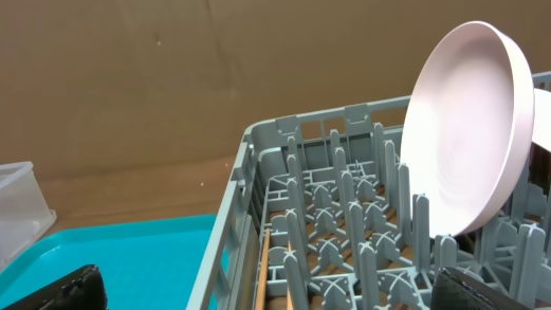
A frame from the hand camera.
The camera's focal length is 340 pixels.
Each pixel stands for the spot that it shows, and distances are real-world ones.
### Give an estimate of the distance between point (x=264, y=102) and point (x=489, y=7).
Roughly 31.8cm

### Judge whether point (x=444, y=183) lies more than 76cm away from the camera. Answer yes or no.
No

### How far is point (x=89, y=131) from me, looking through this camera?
Roughly 54.4cm

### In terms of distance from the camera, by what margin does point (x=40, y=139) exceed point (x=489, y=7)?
Roughly 10.8cm

